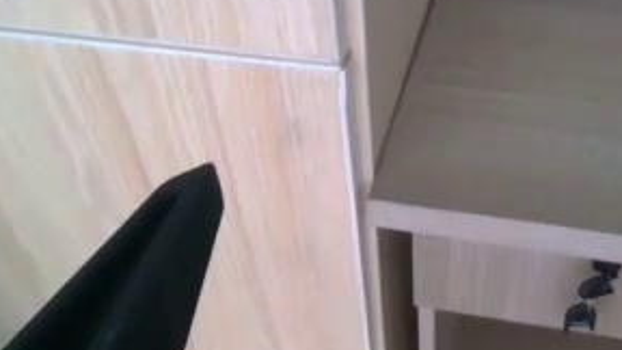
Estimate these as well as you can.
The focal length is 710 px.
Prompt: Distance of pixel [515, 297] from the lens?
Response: about 52.8cm

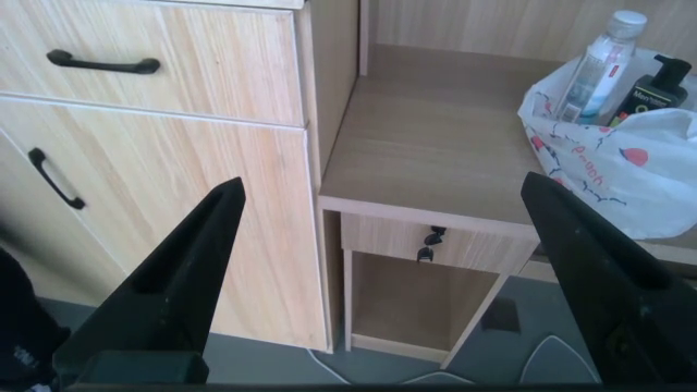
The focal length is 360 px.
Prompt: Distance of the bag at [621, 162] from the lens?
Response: about 41.0cm

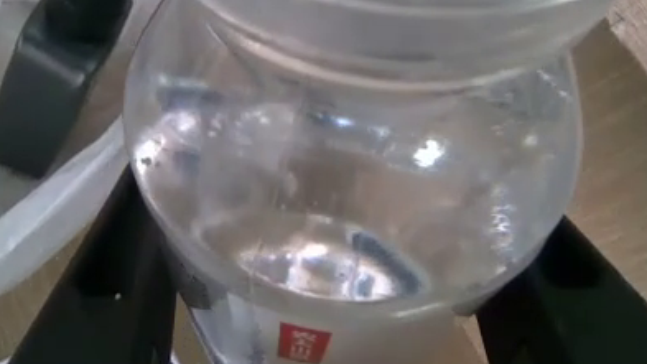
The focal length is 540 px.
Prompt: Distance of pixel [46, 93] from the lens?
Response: about 24.4cm

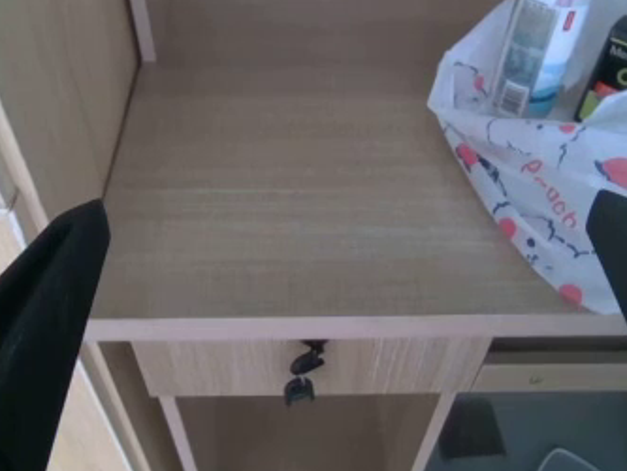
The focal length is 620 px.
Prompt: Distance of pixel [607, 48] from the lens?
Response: about 52.8cm

